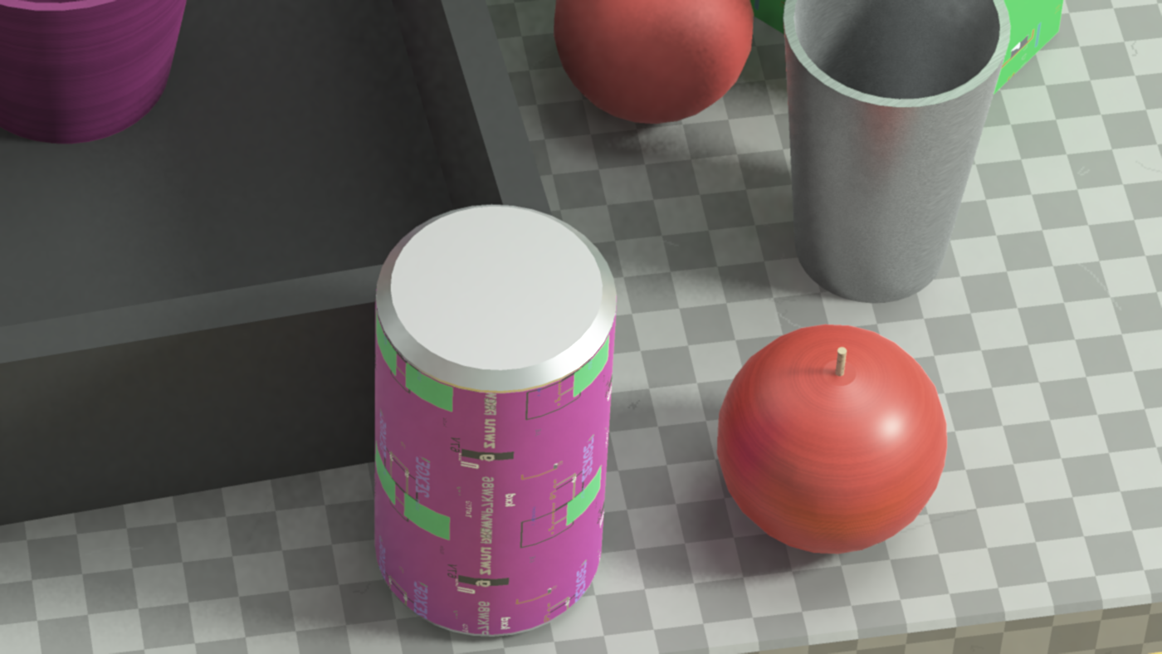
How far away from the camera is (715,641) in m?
1.47

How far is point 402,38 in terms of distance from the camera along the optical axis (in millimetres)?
1607

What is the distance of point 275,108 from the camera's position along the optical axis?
1587mm

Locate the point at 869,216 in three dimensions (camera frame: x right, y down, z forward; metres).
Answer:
(0.086, -0.033, 1.511)

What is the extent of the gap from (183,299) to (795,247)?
0.21 metres

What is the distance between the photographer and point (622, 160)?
5.191ft

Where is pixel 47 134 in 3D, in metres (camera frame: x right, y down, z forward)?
(-0.165, -0.060, 1.570)

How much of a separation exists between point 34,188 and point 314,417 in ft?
0.46

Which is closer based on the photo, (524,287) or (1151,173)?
(524,287)

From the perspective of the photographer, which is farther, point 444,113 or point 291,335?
point 444,113

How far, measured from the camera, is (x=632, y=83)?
155.7 centimetres

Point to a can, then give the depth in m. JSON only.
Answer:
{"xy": [492, 417], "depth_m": 1.382}

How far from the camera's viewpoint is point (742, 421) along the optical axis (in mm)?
1458

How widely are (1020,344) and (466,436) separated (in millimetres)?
225

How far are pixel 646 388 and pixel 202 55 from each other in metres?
0.19

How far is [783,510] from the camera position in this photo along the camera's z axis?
1.45m

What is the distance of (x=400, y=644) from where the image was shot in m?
1.46

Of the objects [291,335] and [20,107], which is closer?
[291,335]
